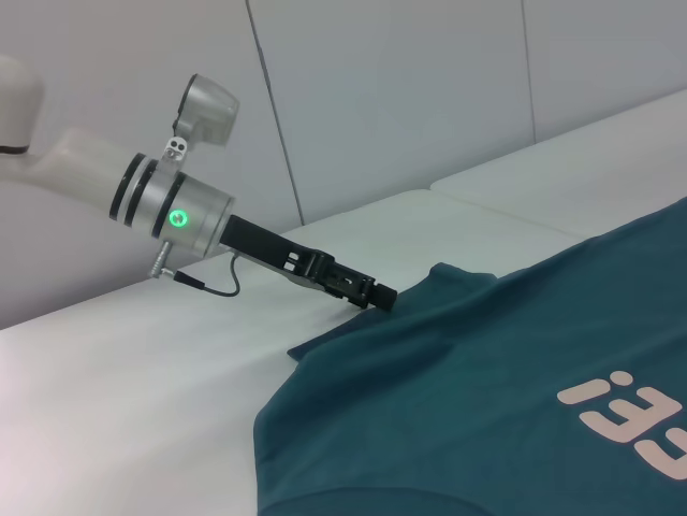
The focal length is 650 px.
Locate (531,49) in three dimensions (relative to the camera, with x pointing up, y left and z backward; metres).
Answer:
(0.306, -0.265, -0.955)

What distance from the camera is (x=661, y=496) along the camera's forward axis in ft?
1.081

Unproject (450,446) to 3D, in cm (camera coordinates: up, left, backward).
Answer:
(-11.4, -6.1, -39.9)

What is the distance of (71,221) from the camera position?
0.782 m

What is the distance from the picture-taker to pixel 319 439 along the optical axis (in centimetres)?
43.3

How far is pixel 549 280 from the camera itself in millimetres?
570

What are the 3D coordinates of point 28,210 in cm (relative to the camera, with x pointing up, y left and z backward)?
(5.8, 37.2, -75.9)

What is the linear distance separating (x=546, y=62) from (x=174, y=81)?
541mm

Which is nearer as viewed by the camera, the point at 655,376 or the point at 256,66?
the point at 655,376

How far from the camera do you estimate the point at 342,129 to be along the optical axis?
2.900 ft

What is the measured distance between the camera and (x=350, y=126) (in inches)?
34.91

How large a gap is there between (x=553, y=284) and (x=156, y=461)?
348 millimetres

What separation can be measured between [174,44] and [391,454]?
0.570m

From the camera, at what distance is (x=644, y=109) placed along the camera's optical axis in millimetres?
1032

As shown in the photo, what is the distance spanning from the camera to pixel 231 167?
843mm

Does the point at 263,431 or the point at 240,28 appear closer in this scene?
the point at 263,431

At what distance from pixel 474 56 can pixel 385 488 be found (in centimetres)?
70.7

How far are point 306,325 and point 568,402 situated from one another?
26.3cm

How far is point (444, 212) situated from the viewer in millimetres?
802

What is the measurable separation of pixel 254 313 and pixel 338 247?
0.527 ft

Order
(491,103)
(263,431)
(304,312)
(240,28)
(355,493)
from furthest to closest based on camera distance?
(491,103) > (240,28) > (304,312) > (263,431) > (355,493)

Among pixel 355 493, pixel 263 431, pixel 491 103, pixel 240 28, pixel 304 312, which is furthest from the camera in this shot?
pixel 491 103

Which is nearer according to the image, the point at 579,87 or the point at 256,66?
the point at 256,66
